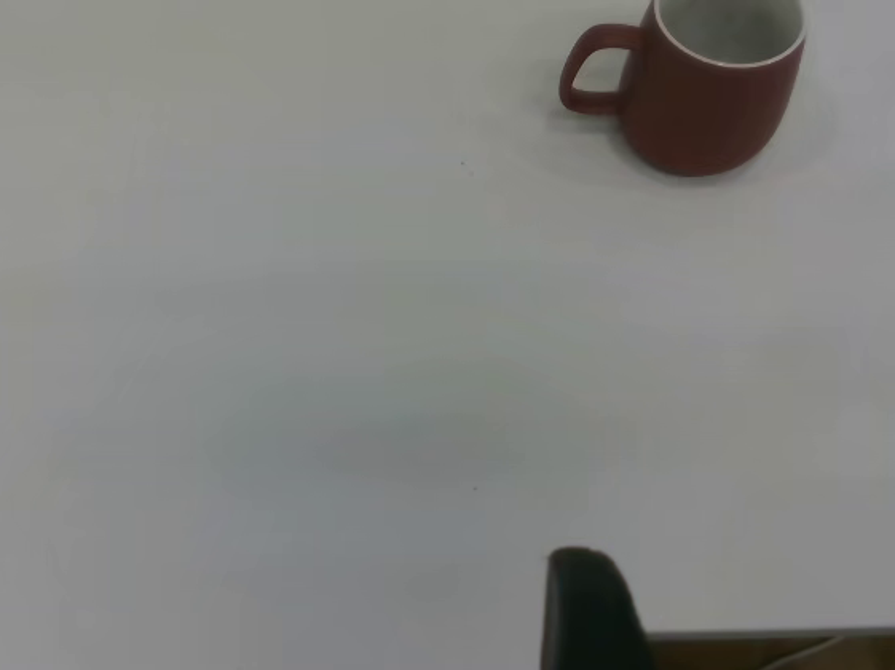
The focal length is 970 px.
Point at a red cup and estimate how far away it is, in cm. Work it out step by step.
Pixel: (704, 88)
Endpoints: (559, 88), (793, 88)
Apparent span = 793 − 559 = 234 px
Actual span ≈ 12.0 cm
Depth = focal length × actual span ÷ apparent span = 970 × 12.0 ÷ 234 = 49.7 cm
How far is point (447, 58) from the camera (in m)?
0.57
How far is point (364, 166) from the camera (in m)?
0.54
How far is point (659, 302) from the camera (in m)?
0.50
